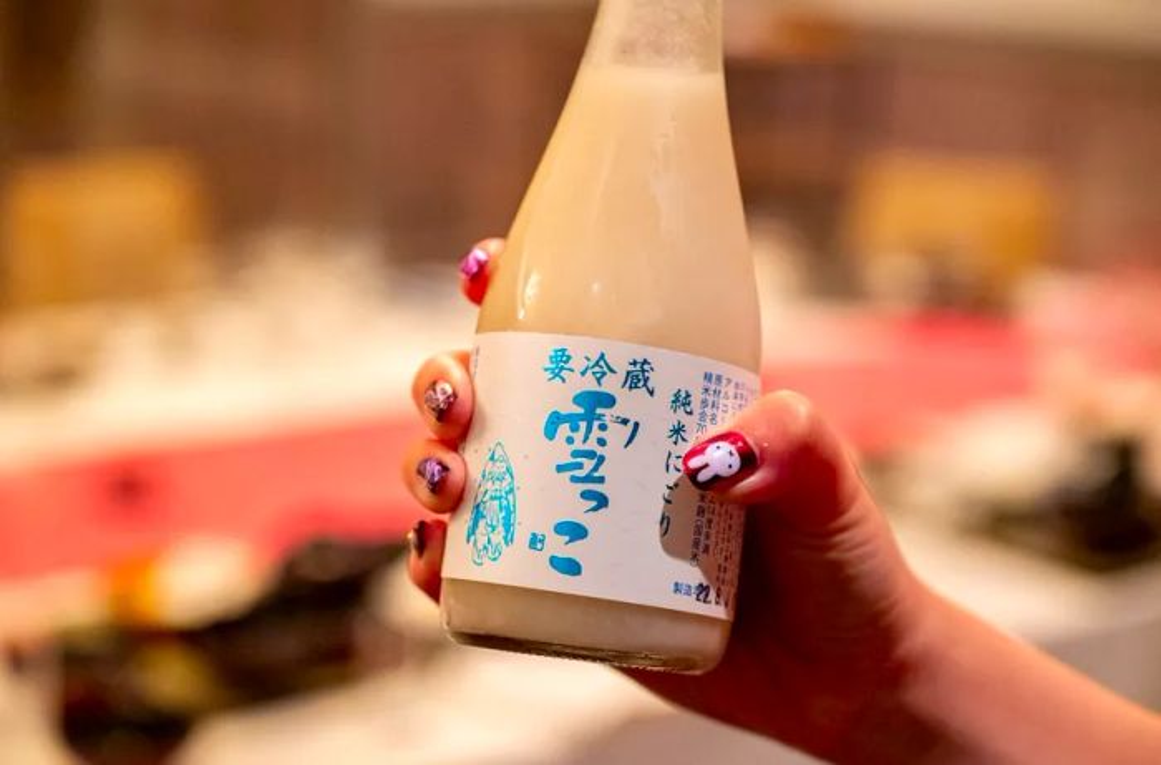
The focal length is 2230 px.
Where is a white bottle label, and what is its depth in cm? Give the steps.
Pixel: (596, 472)
Edge pixels: (473, 372), (735, 584)
Size in pixels = √((735 − 473)² + (584 − 372)²) = 337 px
Actual size ≈ 7.2 cm
Depth = focal length × actual size ÷ size in pixels = 2230 × 7.2 ÷ 337 = 47.6 cm
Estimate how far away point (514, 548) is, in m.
0.474
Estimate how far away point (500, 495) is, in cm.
48.0
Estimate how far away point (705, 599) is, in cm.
48.5
